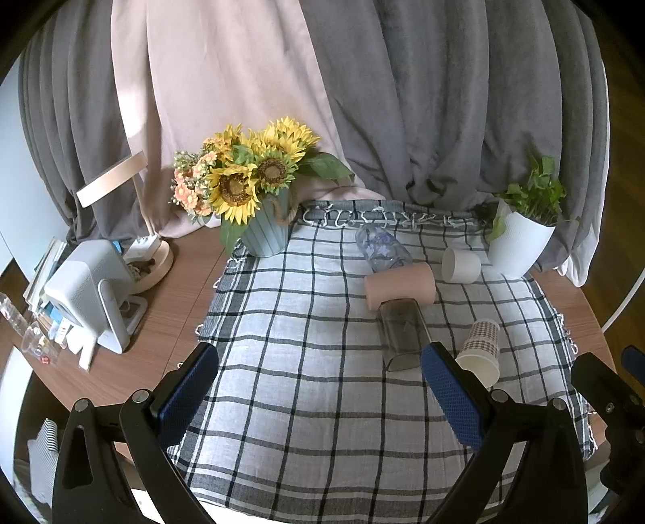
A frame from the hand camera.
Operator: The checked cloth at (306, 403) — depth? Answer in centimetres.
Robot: 29.8 centimetres.
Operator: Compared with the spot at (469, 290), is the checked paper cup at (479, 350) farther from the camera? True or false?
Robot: False
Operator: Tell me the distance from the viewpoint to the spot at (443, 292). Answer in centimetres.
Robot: Approximately 41.5 centimetres.
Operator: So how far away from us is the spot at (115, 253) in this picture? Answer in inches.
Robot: Looks like 13.1 inches.
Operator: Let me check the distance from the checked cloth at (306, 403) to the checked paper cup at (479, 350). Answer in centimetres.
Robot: Just about 23.8 centimetres.
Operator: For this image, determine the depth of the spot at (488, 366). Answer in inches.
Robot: I'd say 9.7 inches.
